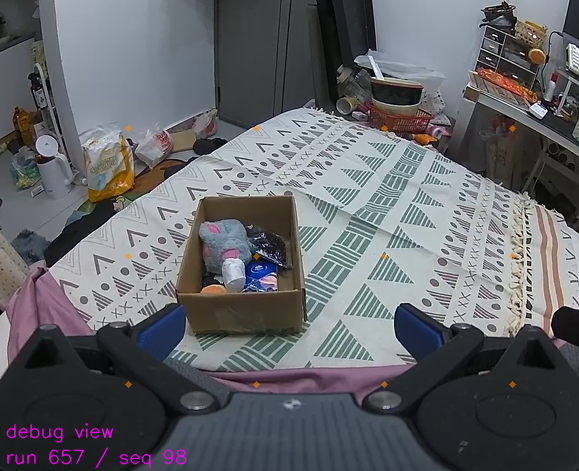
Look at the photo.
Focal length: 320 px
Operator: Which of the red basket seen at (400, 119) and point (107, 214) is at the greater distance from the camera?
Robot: point (107, 214)
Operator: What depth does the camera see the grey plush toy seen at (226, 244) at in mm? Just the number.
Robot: 446
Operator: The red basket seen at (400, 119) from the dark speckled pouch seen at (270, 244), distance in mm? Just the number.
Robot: 607
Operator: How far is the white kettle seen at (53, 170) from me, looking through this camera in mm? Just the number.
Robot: 1159
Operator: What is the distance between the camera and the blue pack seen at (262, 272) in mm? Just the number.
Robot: 468
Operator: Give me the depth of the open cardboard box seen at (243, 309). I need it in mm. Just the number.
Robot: 370
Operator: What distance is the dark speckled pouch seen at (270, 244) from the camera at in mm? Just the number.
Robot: 490
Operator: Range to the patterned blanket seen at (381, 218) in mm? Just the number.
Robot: 590
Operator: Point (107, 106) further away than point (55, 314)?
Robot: Yes.
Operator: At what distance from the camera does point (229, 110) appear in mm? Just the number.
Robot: 1808
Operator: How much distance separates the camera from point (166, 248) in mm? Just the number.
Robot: 538
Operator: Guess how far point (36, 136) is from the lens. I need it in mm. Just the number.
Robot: 1320
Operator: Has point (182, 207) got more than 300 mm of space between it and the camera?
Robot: Yes.
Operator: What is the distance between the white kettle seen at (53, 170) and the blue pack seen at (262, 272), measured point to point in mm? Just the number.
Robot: 1297
